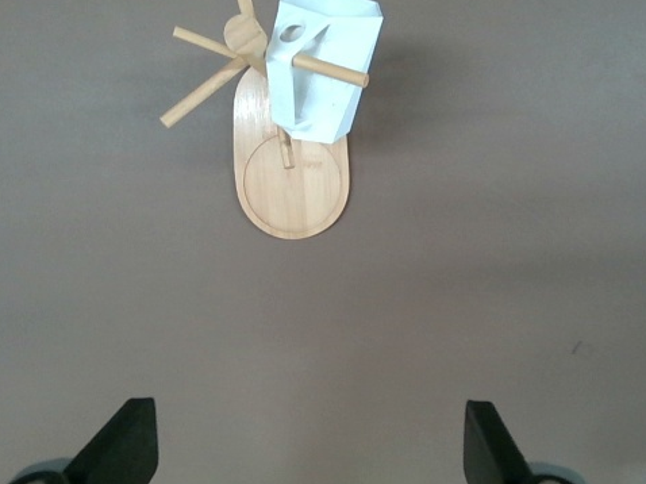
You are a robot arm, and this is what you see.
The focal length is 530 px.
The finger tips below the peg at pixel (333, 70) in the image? yes
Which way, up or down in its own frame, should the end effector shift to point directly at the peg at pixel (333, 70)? up
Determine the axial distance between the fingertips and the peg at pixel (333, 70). 20.0 centimetres
